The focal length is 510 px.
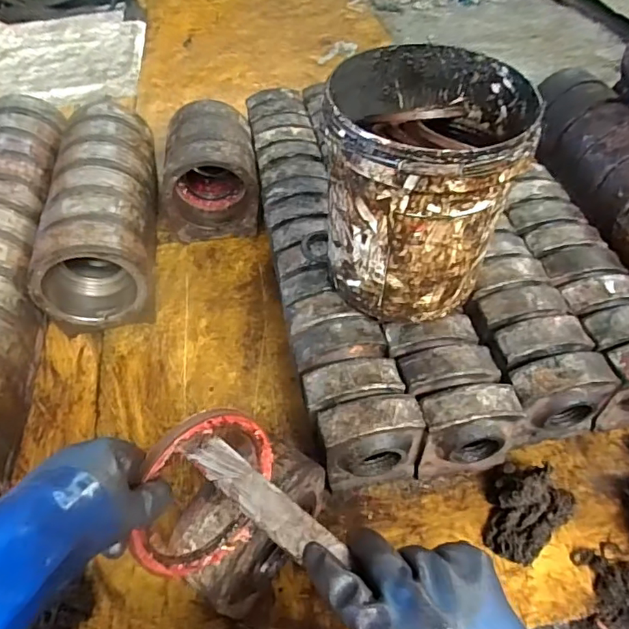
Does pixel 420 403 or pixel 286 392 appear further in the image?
pixel 286 392

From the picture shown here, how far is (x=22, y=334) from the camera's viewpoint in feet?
3.171

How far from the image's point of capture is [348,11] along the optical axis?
213.2 centimetres

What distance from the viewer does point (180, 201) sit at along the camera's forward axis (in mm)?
1191

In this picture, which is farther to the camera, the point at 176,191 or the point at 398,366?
the point at 176,191

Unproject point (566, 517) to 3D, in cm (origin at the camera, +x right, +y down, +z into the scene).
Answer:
(40.9, 32.9, 82.9)

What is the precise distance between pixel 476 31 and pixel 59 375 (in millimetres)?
1954

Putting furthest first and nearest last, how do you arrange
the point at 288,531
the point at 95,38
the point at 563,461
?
the point at 95,38, the point at 563,461, the point at 288,531

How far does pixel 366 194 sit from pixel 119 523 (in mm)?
504

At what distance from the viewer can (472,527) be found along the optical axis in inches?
32.75

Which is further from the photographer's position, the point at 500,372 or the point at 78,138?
the point at 78,138

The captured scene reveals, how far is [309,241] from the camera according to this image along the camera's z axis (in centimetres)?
100.9

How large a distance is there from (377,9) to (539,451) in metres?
1.926

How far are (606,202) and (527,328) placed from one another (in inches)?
19.13

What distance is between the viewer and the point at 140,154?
1.218 metres

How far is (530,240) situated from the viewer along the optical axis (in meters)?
1.022

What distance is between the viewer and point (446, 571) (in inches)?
12.79

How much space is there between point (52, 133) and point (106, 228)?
472 millimetres

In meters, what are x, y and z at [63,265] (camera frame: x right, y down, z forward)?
(-0.522, -0.102, 1.061)

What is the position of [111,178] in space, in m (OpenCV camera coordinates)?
(-0.431, -0.289, 1.081)

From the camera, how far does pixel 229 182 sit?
131.1cm

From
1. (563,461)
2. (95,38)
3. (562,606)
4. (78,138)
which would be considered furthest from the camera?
(95,38)

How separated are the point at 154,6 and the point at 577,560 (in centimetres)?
247.0
